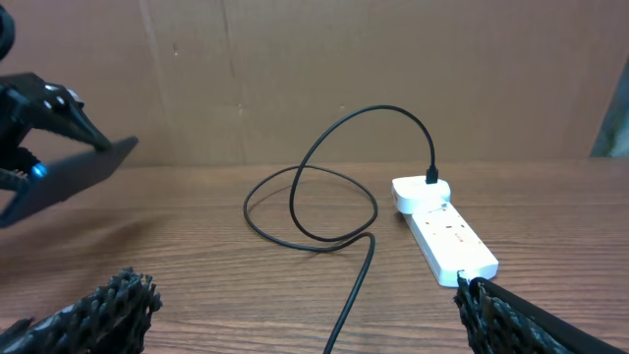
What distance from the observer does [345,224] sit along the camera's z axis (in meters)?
0.438

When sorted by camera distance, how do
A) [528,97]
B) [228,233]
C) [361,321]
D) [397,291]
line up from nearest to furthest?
[361,321]
[397,291]
[228,233]
[528,97]

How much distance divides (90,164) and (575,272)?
52.2cm

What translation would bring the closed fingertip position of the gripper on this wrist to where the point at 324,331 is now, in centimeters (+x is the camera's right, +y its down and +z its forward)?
(1.2, 10.7, 19.3)

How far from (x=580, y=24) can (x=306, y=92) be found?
1.477ft

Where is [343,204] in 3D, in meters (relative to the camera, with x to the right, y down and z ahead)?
(0.049, 0.043, 0.488)

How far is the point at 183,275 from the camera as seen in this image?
0.364 m

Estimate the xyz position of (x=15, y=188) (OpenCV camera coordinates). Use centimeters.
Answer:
(-29.6, 1.3, 31.6)

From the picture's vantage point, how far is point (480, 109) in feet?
1.861

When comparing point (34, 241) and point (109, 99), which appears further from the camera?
point (109, 99)

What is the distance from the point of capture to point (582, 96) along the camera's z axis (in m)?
0.546

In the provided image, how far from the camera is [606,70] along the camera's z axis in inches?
20.65

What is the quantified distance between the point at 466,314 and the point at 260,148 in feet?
1.850

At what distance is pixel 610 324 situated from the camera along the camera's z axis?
0.278 m

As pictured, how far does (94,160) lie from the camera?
33.1cm

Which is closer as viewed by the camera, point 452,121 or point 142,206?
point 142,206

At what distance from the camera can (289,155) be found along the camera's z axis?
2.078 feet

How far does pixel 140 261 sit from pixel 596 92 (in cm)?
75.6

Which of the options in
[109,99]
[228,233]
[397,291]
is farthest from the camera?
[109,99]

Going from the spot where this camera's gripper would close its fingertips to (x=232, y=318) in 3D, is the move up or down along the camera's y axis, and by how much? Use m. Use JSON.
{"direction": "down", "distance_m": 0.103}

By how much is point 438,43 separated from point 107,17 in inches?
22.30

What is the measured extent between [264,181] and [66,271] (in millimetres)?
301

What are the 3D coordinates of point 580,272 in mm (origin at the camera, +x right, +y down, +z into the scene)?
(282, 102, 332)

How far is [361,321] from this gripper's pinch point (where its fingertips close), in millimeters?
230

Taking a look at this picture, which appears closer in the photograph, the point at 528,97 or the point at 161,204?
the point at 161,204

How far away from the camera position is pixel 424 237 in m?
0.366

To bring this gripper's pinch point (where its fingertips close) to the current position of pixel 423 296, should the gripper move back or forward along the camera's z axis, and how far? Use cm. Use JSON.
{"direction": "forward", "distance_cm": 22.3}
